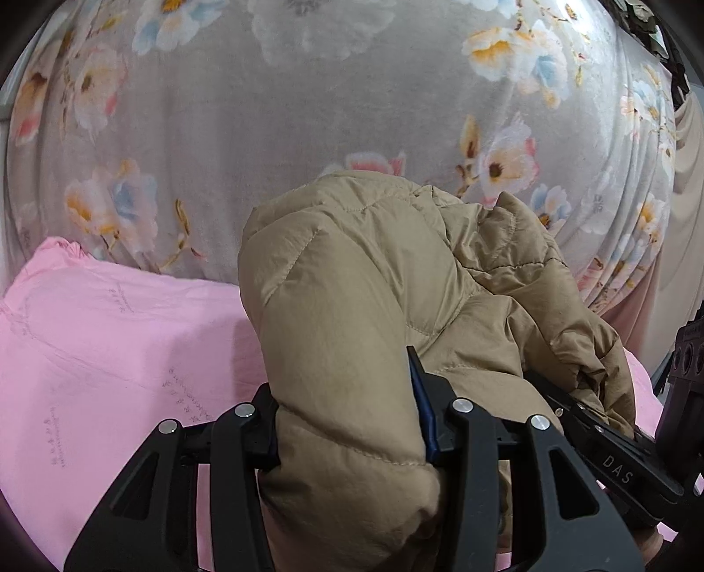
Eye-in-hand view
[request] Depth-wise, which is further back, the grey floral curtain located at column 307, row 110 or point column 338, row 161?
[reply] Point column 338, row 161
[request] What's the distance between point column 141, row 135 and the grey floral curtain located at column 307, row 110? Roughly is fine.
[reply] About 278 mm
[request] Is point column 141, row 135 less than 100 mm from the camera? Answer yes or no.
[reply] No
